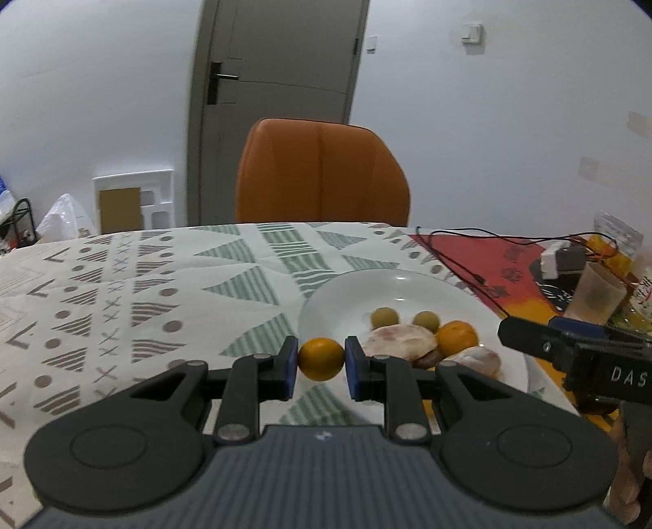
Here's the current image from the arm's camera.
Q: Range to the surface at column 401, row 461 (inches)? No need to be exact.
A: 2 in.
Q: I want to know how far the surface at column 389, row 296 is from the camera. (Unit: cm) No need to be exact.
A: 31 cm.
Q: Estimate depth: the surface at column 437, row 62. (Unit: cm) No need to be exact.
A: 91 cm.
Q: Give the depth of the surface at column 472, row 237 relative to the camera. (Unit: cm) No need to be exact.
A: 60 cm.
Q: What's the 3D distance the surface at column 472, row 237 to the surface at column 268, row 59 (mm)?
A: 1343 mm.
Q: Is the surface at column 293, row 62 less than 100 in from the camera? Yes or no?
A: Yes.
